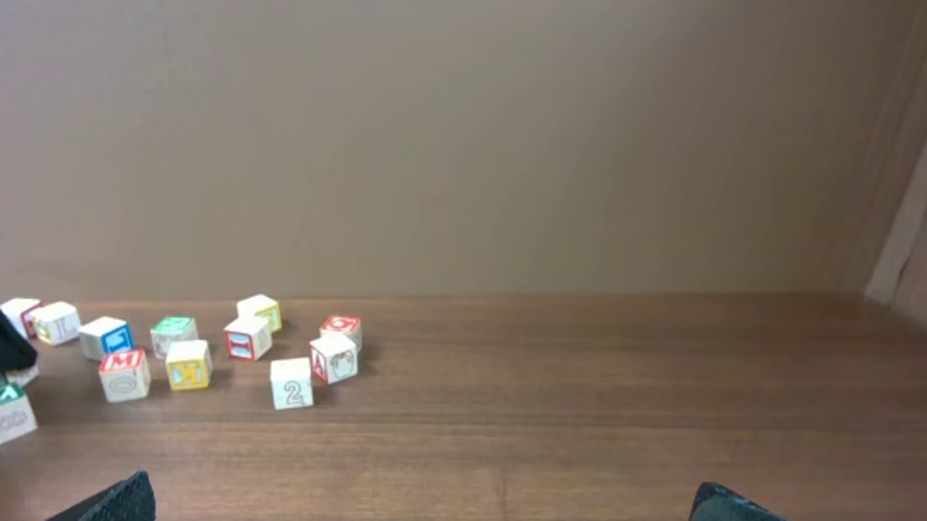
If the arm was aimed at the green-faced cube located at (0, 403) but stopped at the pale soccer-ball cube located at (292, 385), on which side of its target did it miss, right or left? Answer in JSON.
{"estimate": "right"}

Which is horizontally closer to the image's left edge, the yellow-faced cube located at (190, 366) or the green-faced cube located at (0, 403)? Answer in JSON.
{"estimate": "the green-faced cube"}

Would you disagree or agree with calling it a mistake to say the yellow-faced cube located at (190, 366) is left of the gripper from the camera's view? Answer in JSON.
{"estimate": "disagree"}

